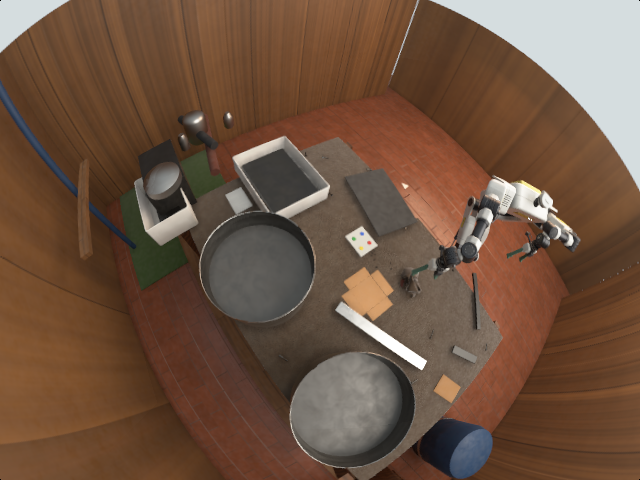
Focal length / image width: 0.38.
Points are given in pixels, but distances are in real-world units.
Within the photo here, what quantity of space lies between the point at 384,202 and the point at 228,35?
7.079 ft

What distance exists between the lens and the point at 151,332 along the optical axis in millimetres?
1701

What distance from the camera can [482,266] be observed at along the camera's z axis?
8.000 ft

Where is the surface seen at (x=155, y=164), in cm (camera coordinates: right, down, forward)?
(-103.5, -47.5, 121.7)

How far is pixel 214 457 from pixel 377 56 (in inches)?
205.48

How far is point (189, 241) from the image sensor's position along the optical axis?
1.60 meters

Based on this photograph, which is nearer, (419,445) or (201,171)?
(419,445)

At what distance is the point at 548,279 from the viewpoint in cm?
252.0

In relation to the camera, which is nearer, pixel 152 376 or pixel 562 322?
pixel 152 376

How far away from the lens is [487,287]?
2325 millimetres

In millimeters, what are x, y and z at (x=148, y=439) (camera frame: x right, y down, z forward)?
(-1121, 1304, 890)

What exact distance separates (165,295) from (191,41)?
2.38 m

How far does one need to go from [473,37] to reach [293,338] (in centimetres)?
425.7

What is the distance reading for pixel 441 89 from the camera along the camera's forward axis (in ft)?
10.18

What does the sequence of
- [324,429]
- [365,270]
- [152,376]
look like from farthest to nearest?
[152,376] > [365,270] > [324,429]

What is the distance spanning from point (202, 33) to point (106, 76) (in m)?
0.95

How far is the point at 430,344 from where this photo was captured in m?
1.24

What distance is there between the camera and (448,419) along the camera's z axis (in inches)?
58.04

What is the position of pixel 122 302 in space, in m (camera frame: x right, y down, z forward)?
(-1.879, 0.595, 1.694)

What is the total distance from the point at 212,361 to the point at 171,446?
32.85 inches

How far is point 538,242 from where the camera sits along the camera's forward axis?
0.95 meters

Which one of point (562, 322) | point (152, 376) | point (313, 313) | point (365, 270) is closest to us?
point (313, 313)
